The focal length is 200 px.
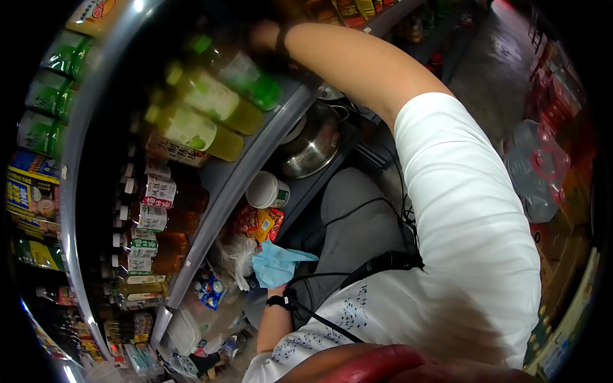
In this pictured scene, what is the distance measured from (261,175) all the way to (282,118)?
30.3 centimetres

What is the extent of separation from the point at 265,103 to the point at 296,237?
0.793 m

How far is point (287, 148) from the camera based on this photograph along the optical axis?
0.694 metres

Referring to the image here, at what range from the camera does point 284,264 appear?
644mm

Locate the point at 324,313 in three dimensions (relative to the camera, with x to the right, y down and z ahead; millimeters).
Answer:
(32, 205, 324)

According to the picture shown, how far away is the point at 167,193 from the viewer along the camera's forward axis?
0.319m

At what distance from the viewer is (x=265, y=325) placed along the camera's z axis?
0.533 m

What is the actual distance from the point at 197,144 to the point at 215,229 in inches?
8.64

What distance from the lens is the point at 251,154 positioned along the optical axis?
38.8cm

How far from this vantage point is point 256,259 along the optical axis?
62.2 cm

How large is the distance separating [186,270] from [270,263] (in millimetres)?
277

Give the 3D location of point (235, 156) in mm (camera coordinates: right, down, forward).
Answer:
(-152, -98, 389)

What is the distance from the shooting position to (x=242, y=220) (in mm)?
761

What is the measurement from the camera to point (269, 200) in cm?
63.5

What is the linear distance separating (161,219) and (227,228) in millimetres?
417

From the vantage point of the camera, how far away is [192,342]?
21.21 inches

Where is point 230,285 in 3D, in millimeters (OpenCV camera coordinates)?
(-308, 330, 701)
